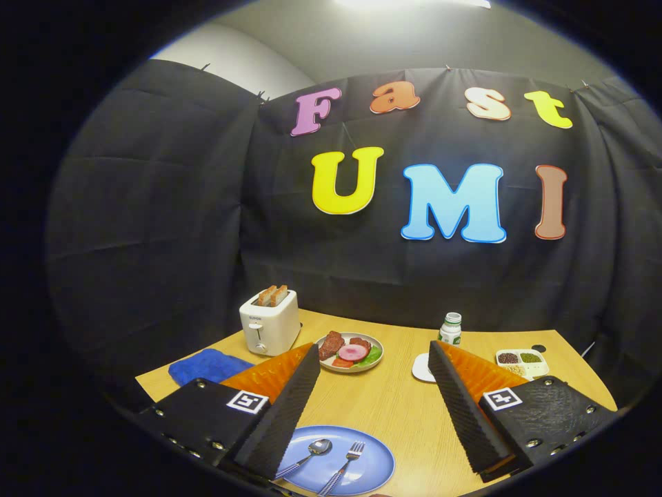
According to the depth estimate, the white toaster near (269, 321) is 21.8 inches from the camera.
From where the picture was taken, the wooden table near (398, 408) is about 13.5 inches away.
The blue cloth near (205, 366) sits 16.0 inches from the camera.
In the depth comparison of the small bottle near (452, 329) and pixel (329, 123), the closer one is the small bottle near (452, 329).
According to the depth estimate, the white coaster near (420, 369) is 18.6 inches from the camera.
